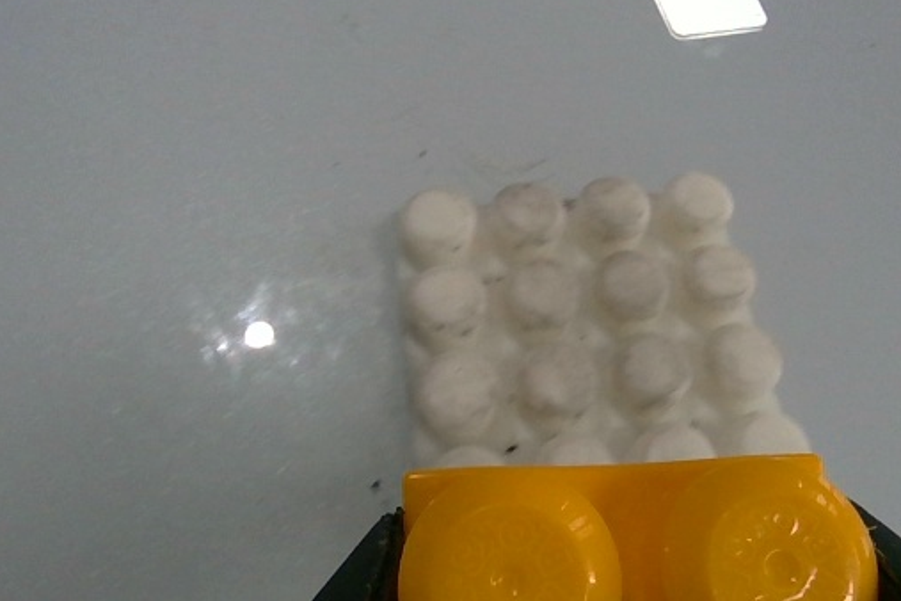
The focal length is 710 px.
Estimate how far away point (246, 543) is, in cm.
22.7
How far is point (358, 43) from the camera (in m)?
0.317
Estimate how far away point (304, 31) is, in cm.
31.6
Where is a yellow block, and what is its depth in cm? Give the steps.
Pixel: (555, 578)
Opposite edges: (398, 589), (874, 569)
Span in pixels = √((874 − 398)² + (589 − 569)²) = 476 px
Real span ≈ 5.5 cm
Depth = focal length × real span ÷ span in pixels = 710 × 5.5 ÷ 476 = 8.2 cm
